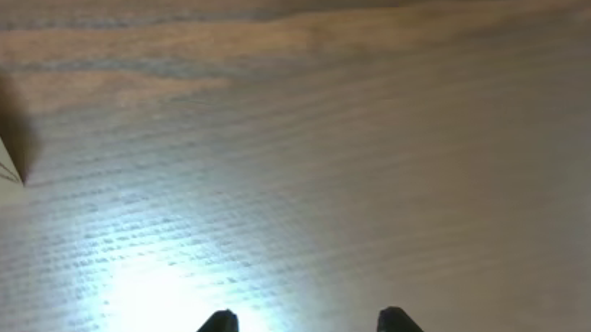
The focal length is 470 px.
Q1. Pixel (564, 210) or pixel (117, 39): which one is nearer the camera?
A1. pixel (117, 39)

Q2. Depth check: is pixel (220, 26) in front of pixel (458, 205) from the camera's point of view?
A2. Yes

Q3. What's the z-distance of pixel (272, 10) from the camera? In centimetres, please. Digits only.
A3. 17.5

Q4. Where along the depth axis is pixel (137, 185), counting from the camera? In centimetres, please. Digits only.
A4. 18.8

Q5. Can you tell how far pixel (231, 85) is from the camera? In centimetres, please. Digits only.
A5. 18.1

